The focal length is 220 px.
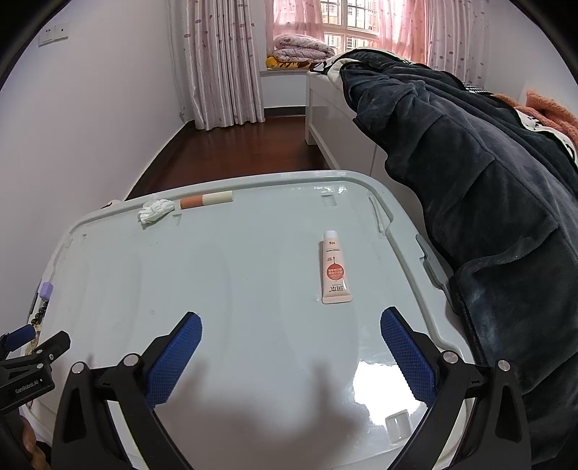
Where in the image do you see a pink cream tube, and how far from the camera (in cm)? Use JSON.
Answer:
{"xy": [334, 269], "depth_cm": 22.3}

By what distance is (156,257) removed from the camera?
0.824 feet

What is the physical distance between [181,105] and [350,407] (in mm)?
2050

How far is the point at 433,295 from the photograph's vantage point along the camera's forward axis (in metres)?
0.199

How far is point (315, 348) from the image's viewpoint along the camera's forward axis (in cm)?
18.3

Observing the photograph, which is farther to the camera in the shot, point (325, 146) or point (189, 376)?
point (325, 146)

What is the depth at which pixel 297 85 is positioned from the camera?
1.492 metres

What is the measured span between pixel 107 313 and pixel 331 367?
264 mm

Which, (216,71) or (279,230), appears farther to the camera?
(216,71)

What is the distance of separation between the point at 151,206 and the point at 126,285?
0.429 ft

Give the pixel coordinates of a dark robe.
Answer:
[488,188]

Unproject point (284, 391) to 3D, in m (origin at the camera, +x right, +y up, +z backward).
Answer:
(-0.006, -0.118, -0.158)

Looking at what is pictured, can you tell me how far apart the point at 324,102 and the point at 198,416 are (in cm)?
101.3

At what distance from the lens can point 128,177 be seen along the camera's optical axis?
841 millimetres

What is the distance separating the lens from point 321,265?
241 mm

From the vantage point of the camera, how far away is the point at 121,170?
77.3cm

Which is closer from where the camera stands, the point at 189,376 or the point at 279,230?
the point at 189,376

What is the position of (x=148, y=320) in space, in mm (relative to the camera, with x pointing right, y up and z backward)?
(-155, -76, -197)

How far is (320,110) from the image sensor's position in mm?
867
